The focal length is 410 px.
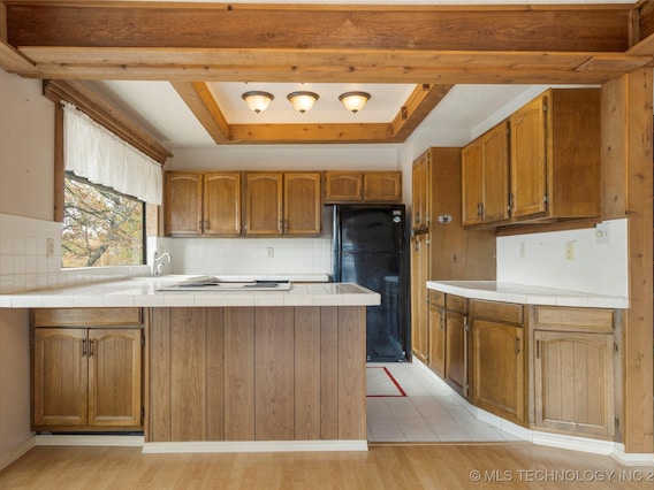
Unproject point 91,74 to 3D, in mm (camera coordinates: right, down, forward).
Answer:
(-1348, -978, 2287)

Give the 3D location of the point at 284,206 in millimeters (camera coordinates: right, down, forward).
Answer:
(-476, -434, 4579)

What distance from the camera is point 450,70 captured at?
230 cm

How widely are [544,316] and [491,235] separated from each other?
1469mm

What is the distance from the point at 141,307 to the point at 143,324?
0.34ft

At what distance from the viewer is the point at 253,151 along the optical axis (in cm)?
493

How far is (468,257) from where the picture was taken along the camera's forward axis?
380 cm

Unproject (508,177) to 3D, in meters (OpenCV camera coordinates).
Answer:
(1.31, -0.49, 3.02)

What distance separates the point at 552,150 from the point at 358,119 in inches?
92.5

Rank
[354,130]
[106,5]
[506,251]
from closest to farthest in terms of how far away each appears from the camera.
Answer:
[106,5] → [506,251] → [354,130]

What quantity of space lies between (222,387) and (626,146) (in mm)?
2663

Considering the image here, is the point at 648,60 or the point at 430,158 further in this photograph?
the point at 430,158

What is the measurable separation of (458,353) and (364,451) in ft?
3.80

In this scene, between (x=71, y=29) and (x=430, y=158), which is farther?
(x=430, y=158)

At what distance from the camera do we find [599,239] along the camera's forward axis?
2.58 metres

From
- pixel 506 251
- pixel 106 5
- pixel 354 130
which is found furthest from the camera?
pixel 354 130

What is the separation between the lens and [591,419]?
7.86 ft

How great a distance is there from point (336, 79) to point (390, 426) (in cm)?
222

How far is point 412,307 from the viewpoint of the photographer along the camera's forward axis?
4373 millimetres

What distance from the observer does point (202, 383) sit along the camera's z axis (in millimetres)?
2317

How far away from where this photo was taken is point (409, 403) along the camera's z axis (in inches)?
124

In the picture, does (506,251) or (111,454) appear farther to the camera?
(506,251)

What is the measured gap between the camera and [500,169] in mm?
3107
